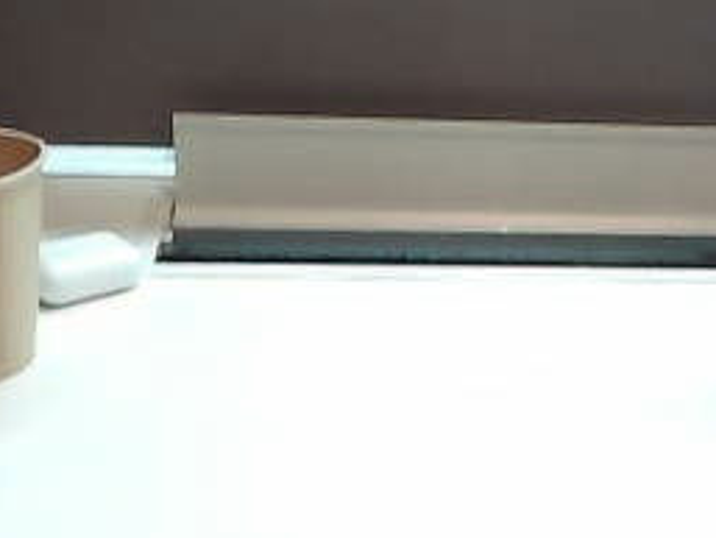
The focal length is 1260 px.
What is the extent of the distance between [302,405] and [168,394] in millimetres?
57

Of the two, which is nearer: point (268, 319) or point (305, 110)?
point (268, 319)

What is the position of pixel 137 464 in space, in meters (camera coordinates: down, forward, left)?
(0.075, 0.504, 0.084)

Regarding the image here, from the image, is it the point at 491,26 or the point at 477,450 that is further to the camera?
the point at 491,26

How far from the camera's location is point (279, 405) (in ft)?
1.793

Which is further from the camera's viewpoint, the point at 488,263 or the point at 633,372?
the point at 488,263

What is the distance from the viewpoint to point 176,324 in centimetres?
61.4

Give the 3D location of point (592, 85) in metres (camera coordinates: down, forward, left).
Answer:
(-0.114, 0.769, -0.144)

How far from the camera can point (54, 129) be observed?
0.780 meters

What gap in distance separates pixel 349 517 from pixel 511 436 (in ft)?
0.287

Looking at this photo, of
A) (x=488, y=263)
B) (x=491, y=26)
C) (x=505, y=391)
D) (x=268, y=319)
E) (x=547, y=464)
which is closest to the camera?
(x=547, y=464)

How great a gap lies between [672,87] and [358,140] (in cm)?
20.0

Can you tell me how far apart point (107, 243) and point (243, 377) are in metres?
0.132

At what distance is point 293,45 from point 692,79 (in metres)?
0.246

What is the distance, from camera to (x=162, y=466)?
50.2 cm

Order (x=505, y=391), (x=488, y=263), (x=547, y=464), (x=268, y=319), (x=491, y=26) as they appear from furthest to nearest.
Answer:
(x=491, y=26), (x=488, y=263), (x=268, y=319), (x=505, y=391), (x=547, y=464)

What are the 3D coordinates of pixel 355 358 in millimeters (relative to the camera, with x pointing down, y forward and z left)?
(41, 585, 1)

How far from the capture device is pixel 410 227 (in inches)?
29.29

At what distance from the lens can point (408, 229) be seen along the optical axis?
744 millimetres

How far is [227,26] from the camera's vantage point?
29.67 inches

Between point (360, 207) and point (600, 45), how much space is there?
17.7cm

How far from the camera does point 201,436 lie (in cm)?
52.2

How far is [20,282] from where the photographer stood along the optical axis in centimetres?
55.5
